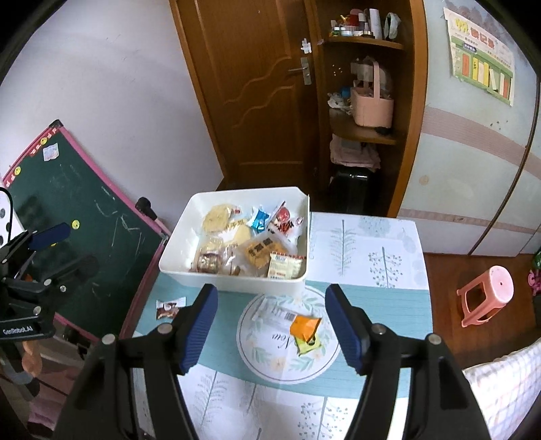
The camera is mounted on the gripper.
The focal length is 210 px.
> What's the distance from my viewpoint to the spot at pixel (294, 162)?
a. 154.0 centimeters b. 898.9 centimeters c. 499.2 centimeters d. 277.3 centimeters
a. 154.0 centimeters
